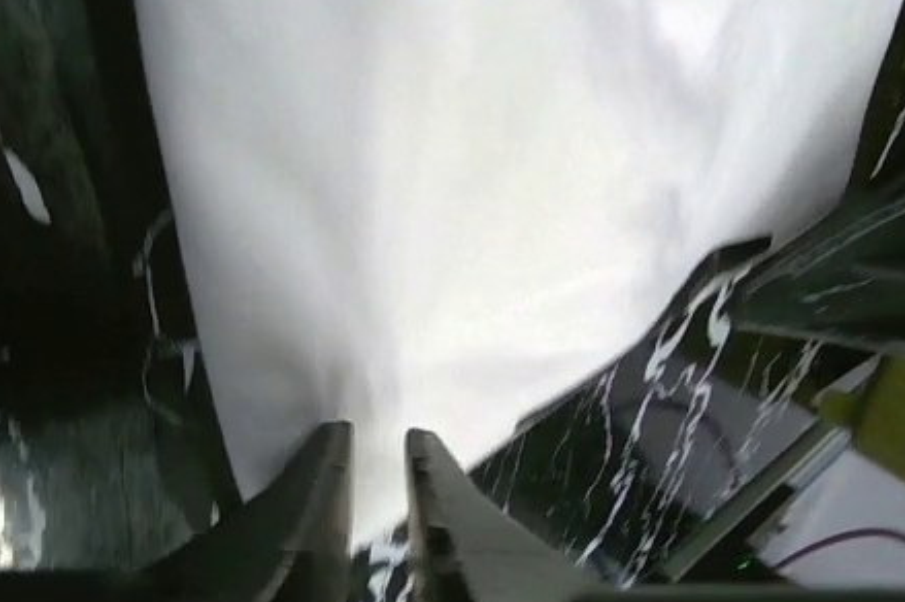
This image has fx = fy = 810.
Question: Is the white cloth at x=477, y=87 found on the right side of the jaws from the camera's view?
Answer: yes

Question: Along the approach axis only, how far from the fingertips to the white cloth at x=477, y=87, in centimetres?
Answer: 5.3

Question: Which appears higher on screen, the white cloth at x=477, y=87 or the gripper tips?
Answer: the white cloth at x=477, y=87

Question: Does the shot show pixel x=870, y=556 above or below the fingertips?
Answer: below

